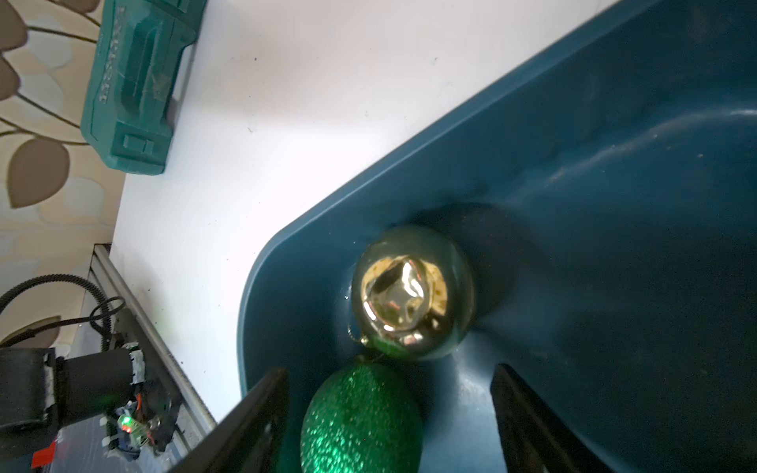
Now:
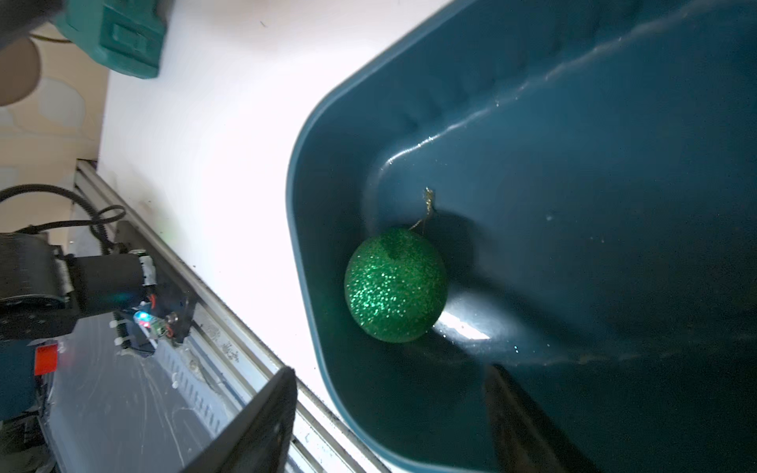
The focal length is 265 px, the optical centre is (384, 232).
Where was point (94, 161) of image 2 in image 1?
[108, 245]
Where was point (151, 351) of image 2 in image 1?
[136, 454]
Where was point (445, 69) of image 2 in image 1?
[395, 208]
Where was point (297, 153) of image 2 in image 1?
[247, 296]
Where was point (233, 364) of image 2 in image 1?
out of view
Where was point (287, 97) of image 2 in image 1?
[268, 199]
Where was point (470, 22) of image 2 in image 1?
[409, 176]
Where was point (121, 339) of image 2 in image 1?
[108, 439]
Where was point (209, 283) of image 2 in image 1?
[193, 384]
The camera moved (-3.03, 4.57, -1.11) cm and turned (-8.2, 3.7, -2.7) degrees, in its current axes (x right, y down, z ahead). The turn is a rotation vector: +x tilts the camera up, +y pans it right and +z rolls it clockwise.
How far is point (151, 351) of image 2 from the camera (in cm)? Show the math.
Match in image 1: (136, 454)
Lens distortion: small, but non-square pixels can throw off triangulation
Depth by eye ~ 35.0 cm
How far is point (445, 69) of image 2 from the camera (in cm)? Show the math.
Match in image 1: (395, 208)
Lens distortion: small, but non-square pixels can throw off triangulation
Depth by eye ~ 12.6 cm
